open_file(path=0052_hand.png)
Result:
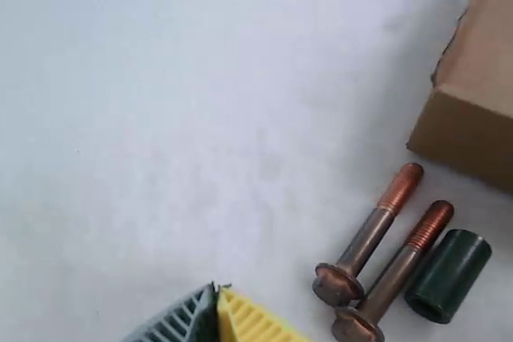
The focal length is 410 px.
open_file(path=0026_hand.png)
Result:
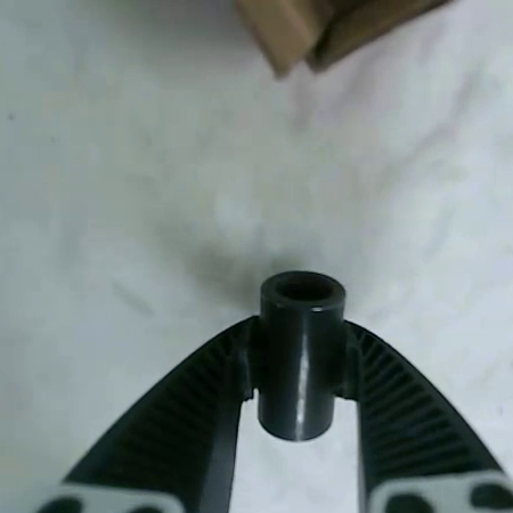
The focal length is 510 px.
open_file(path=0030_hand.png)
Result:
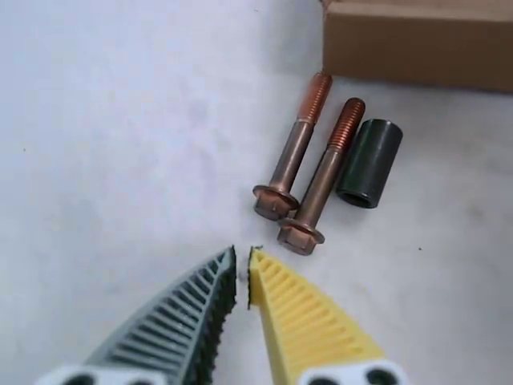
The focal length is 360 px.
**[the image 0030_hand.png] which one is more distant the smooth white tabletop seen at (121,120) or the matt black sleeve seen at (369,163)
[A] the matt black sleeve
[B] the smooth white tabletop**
B

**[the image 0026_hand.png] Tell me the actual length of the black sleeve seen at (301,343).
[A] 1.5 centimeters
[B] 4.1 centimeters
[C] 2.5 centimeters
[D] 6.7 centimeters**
B

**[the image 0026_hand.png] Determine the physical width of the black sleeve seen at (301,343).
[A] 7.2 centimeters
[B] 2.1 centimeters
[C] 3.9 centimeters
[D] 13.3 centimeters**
B

